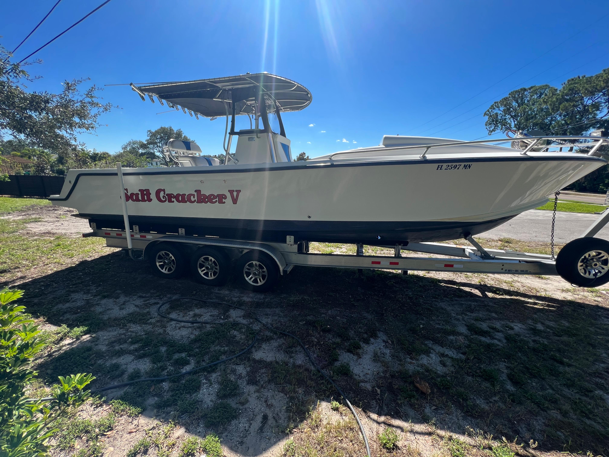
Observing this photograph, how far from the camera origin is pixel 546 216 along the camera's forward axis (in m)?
12.8

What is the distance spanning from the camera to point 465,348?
288 centimetres

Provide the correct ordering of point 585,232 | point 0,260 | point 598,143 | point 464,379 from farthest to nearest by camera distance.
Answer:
point 0,260 → point 585,232 → point 598,143 → point 464,379

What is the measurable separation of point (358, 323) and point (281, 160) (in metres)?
3.04

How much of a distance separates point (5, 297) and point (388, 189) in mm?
3432

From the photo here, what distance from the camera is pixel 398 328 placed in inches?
128

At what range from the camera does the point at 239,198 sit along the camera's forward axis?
376 cm

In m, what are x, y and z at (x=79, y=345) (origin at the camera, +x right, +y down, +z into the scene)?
(-2.55, 1.32, 2.79)

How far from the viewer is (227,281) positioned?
14.6 ft

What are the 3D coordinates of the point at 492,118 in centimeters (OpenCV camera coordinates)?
(3439, -2004, 4509)

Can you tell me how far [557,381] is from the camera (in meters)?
2.43

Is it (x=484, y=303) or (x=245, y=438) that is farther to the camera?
(x=484, y=303)

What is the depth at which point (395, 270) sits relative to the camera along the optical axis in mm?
5008

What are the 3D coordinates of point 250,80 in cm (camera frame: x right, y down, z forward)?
(-85, -232, 387)

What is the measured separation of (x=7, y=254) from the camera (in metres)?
5.73

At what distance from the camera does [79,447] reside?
177 cm

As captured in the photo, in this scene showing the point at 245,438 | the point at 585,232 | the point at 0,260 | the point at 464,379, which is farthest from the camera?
the point at 0,260

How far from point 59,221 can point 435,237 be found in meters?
13.4

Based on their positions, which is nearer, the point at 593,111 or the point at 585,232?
the point at 585,232

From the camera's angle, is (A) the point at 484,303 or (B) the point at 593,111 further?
(B) the point at 593,111

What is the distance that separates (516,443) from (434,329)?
4.49 feet

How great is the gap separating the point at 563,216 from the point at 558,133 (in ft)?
137

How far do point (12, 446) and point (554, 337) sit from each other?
4.95m
